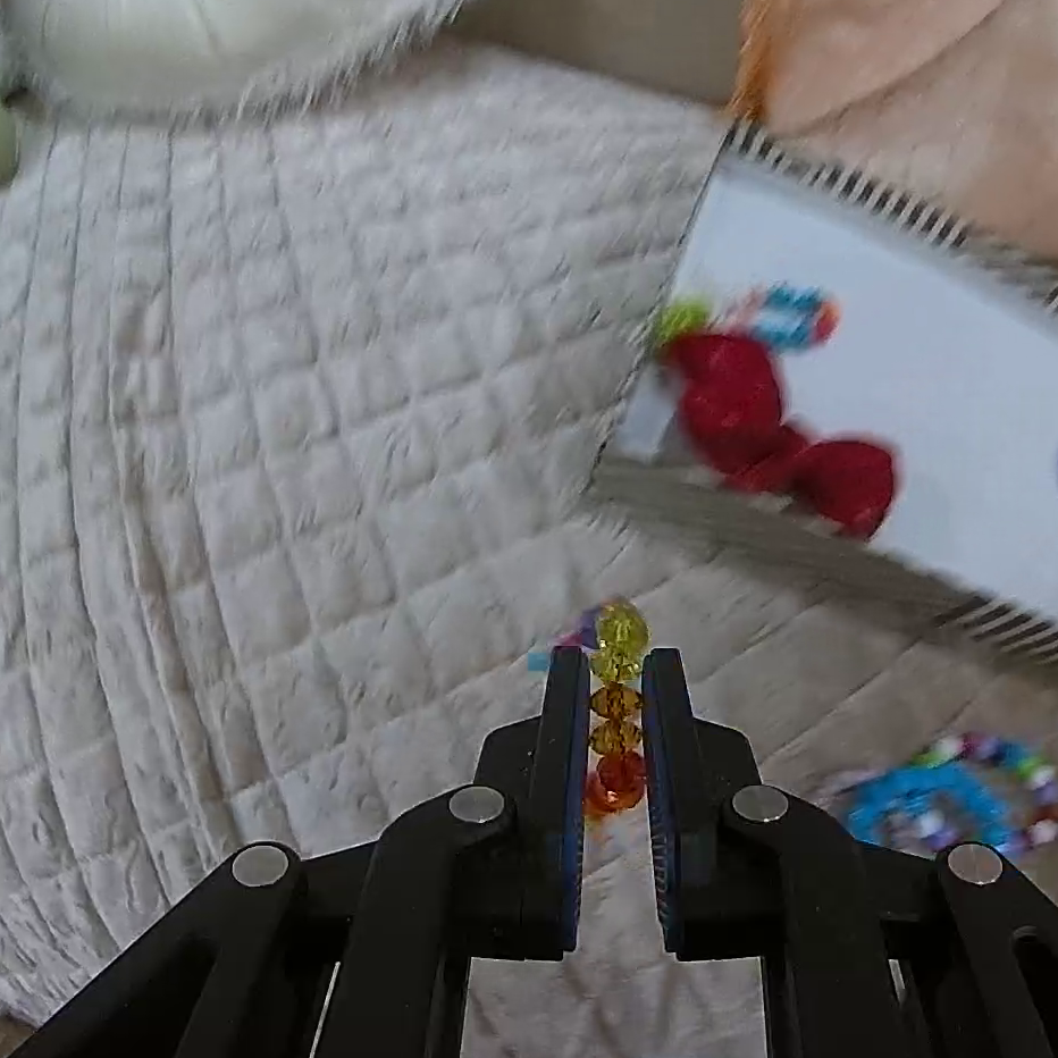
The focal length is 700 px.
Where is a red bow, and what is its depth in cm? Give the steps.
Position in the image: (729, 405)
Edges: (666, 347), (879, 526)
Span in the image = √((879 − 666)² + (526 − 347)²) = 278 px
Physical span ≈ 10.8 cm
Depth = focal length × physical span / span in the image = 700 × 10.8 / 278 = 27.2 cm
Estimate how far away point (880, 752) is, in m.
0.229
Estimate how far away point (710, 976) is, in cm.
18.1
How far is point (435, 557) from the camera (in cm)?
23.2
